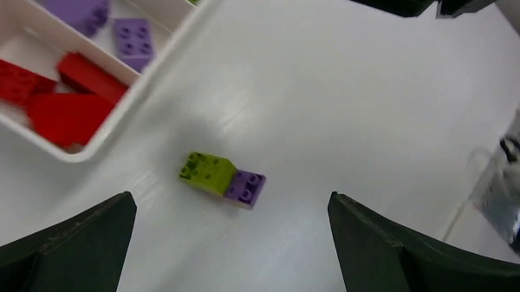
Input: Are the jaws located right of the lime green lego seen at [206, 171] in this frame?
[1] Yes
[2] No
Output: 1
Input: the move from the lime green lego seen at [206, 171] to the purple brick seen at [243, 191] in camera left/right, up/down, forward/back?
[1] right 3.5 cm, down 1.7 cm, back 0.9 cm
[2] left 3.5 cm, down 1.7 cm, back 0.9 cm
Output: 1
